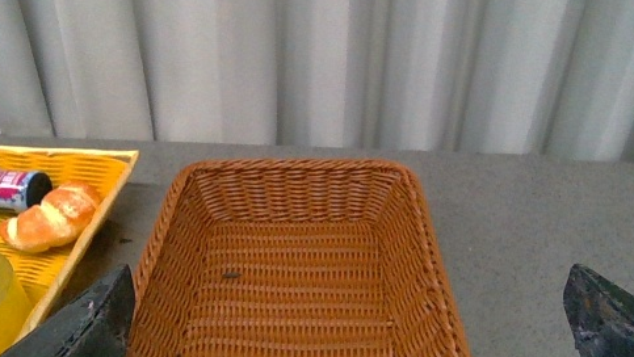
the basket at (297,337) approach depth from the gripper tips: 21.5cm
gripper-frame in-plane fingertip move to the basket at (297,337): left by 0.8cm, down by 26.3cm
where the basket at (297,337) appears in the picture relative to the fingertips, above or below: below
